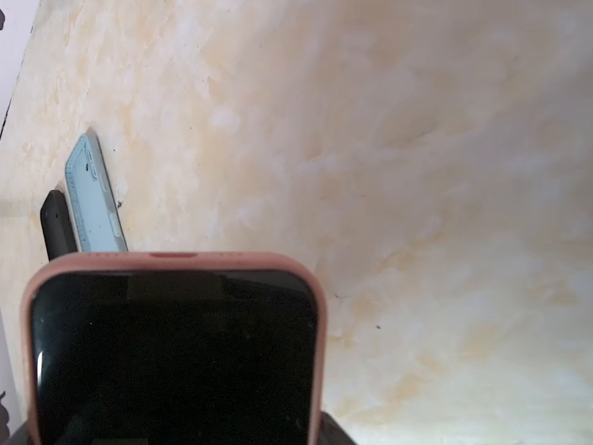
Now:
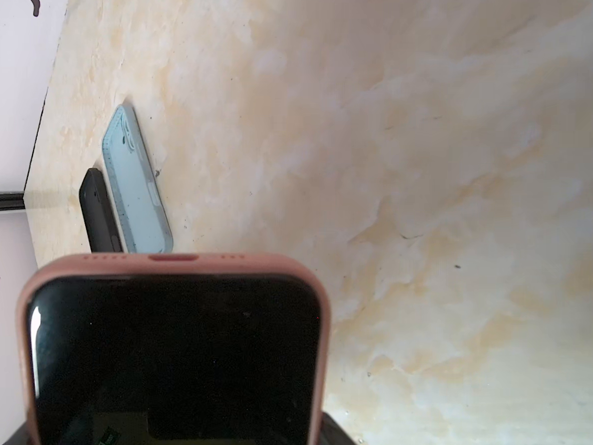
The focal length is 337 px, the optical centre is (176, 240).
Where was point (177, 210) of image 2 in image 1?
[137, 243]
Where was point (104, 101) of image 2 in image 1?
[68, 125]
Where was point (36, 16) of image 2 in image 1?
[0, 30]
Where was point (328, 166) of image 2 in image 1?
[274, 223]
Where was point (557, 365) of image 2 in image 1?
[452, 419]
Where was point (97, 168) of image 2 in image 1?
[60, 191]
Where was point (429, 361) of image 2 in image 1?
[355, 408]
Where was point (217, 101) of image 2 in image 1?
[177, 146]
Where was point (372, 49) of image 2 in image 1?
[312, 126]
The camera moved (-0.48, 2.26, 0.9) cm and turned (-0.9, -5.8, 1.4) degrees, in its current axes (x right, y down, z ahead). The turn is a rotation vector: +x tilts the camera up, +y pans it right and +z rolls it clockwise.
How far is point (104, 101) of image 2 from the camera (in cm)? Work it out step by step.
Match in image 1: (68, 125)
Lens distortion: small, but non-square pixels can throw off triangulation
Depth by eye ≈ 38.8 cm
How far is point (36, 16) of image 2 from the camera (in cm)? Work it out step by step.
Match in image 1: (0, 30)
Lens distortion: small, but non-square pixels can throw off triangulation
Depth by eye ≈ 49.5 cm
